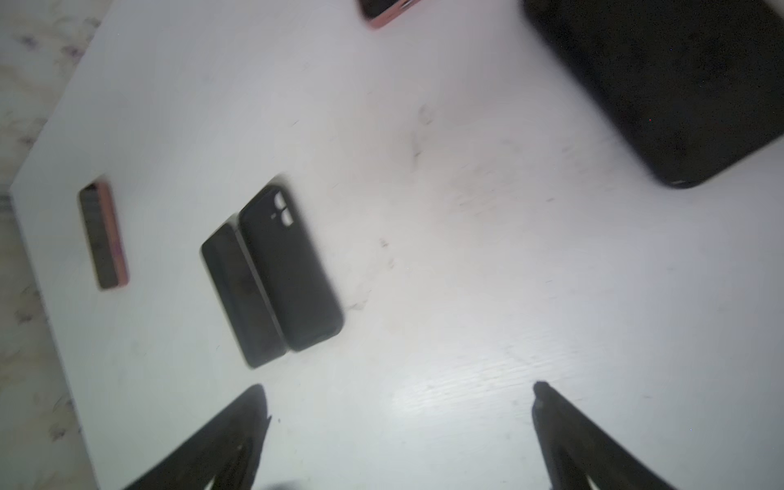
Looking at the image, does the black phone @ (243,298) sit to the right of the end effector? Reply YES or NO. NO.
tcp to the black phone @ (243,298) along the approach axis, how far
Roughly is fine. 7 in.
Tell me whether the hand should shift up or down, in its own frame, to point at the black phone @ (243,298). Down.
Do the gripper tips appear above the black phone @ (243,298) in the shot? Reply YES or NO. NO.
